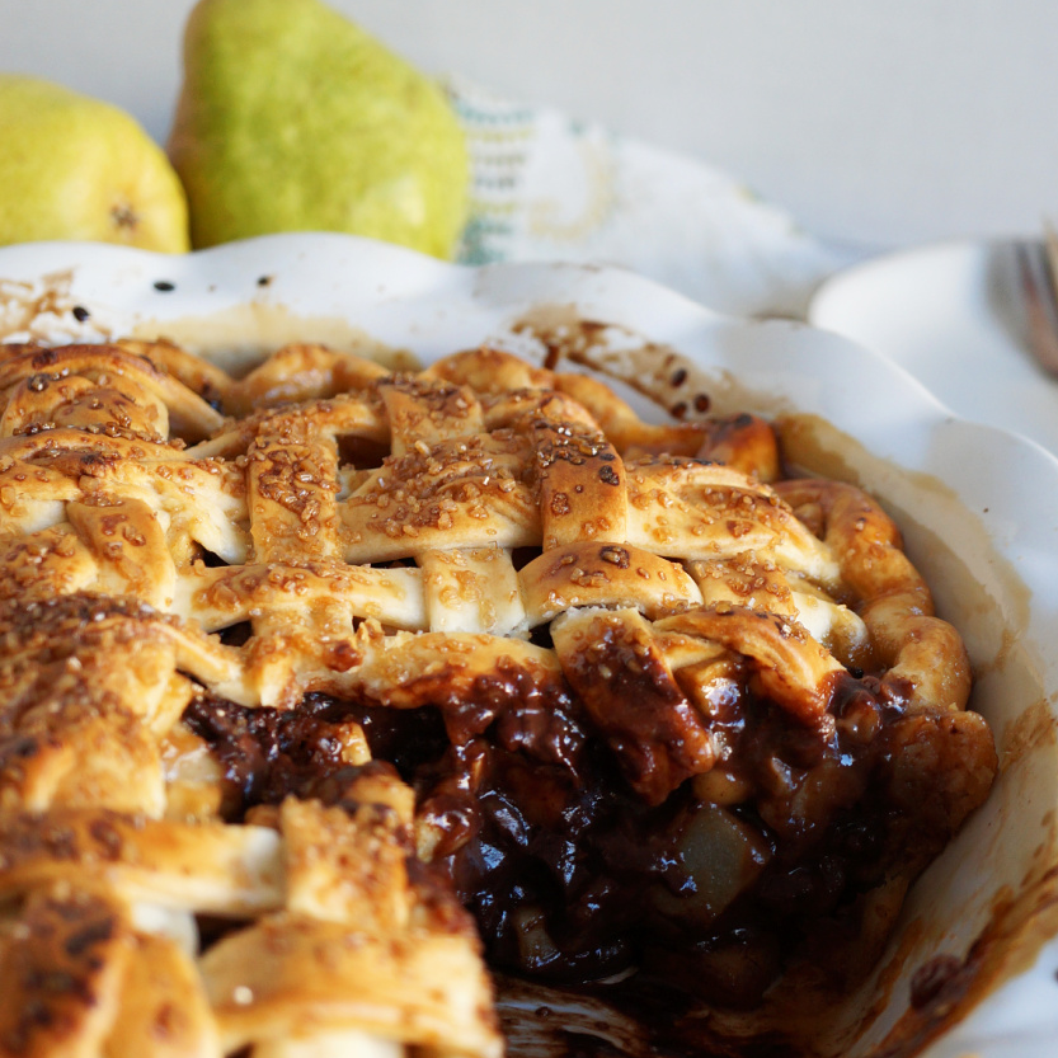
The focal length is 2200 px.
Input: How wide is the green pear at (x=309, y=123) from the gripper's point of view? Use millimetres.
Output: 65
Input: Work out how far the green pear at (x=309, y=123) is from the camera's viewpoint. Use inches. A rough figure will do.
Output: 21
